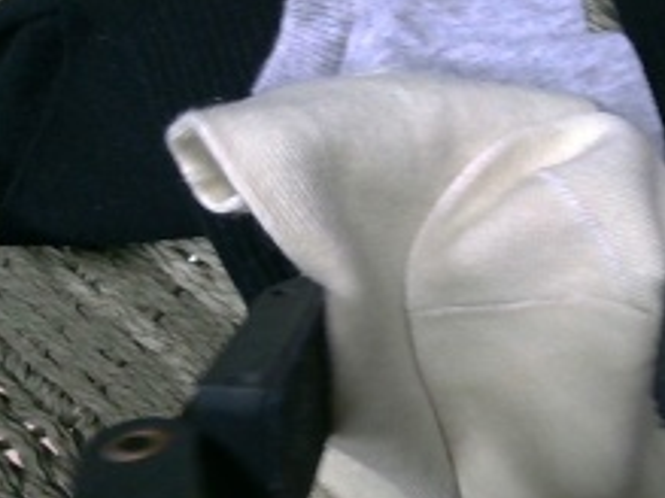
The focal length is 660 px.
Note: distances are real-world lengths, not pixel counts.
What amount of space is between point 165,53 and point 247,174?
8.7 cm

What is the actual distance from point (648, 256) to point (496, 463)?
37mm

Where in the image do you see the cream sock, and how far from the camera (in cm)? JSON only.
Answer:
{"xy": [511, 359], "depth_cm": 9.3}

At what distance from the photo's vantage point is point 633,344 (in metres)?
0.088

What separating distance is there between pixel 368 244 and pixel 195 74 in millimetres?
86

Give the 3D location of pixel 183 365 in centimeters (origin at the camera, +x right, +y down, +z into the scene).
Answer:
(-3.7, 3.0, 17.7)

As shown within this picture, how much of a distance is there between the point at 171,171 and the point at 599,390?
0.116m

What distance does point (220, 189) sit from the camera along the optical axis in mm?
100

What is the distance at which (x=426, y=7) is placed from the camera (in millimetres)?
141

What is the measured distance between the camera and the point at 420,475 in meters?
0.099

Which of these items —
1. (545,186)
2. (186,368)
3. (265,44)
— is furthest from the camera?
(186,368)

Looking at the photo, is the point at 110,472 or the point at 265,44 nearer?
the point at 110,472

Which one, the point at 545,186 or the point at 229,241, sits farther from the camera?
the point at 229,241

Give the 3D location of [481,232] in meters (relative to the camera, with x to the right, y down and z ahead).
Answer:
(0.022, -0.002, 0.095)

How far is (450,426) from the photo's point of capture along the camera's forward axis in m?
0.098

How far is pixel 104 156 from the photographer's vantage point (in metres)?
0.173

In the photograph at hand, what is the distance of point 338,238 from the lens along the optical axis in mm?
94

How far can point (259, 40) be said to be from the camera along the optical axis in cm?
15.7
